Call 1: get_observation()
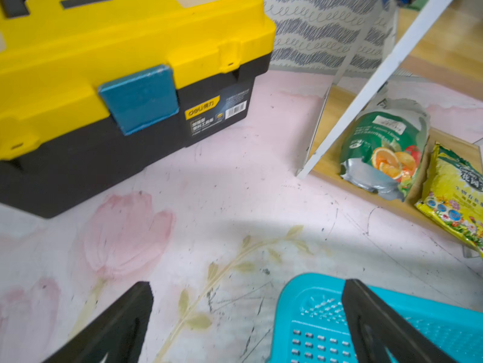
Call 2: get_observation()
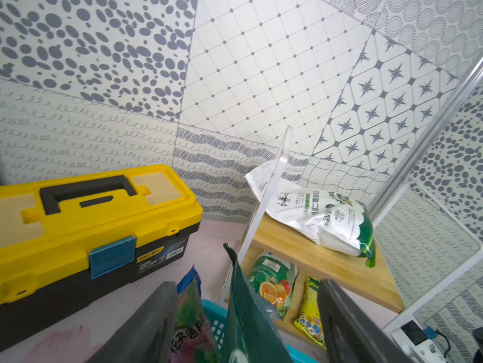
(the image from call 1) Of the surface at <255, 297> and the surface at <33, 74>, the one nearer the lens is the surface at <33, 74>.
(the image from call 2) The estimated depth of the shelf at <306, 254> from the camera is 365 mm.
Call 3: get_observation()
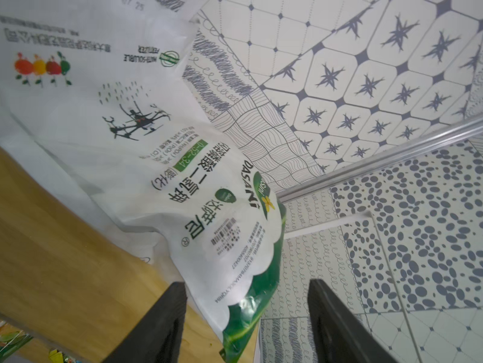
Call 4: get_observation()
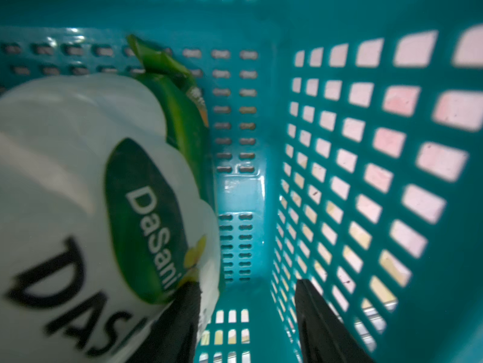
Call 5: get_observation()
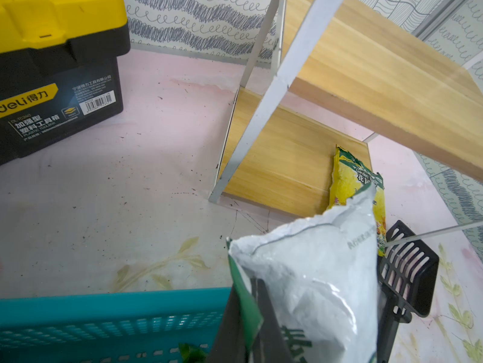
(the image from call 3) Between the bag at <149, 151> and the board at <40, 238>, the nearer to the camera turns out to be the board.
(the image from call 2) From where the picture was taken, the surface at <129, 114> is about 496 mm away.
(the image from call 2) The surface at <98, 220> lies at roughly 329 mm from the camera.
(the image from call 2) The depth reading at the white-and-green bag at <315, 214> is 394 mm.
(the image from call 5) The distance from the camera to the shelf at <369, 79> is 156 mm.
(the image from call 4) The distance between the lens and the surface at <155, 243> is 72 mm.
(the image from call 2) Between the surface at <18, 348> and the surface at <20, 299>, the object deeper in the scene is the surface at <18, 348>.
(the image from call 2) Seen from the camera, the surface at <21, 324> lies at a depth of 303 mm.
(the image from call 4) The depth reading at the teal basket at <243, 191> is 183 mm.
